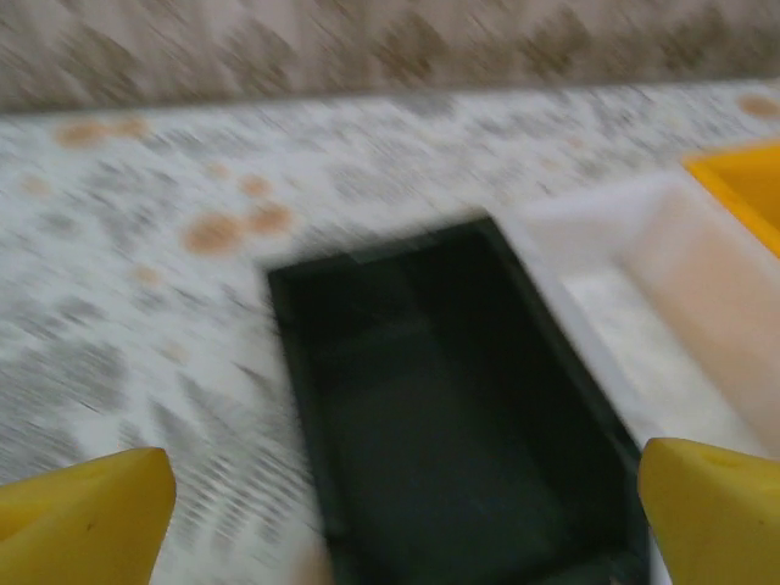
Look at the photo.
Prompt: Moving forward 4 in along where it's aimed, does the hand stay short of the yellow bin at (744, 176)?
Response: yes

Prompt: How far to the side of the end effector does the yellow bin at (744, 176) lie (inches)?
Response: right 8.3 in

